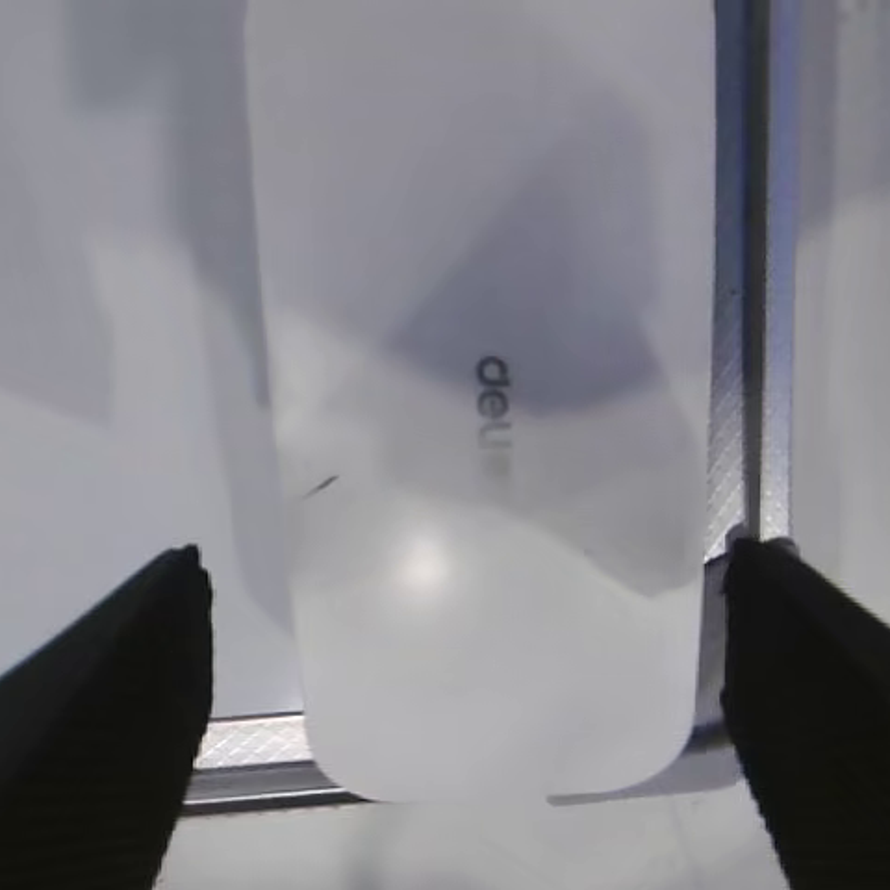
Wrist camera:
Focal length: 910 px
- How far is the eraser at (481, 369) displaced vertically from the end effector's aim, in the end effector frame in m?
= 0.027 up
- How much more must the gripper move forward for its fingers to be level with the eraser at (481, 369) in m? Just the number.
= 0.015
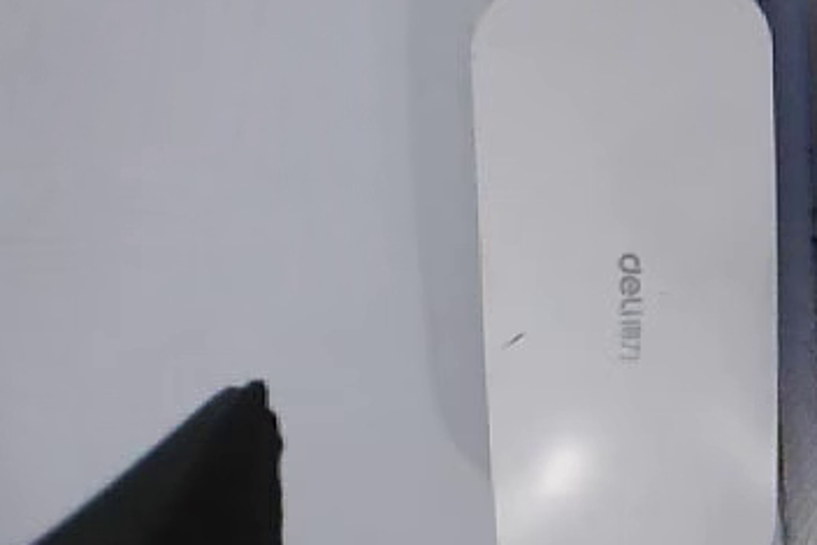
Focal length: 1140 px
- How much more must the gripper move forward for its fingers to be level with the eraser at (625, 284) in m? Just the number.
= 0.109
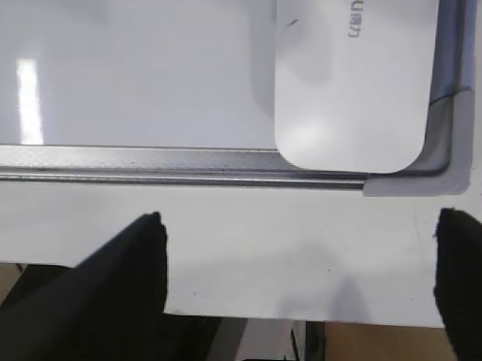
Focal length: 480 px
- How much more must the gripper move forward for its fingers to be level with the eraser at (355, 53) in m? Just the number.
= 0.081
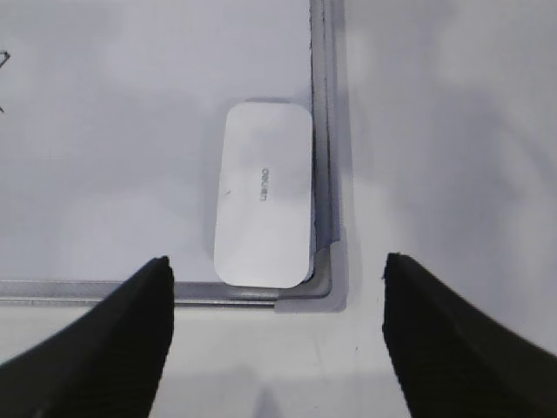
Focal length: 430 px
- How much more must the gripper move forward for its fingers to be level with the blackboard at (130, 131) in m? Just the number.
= 0.227
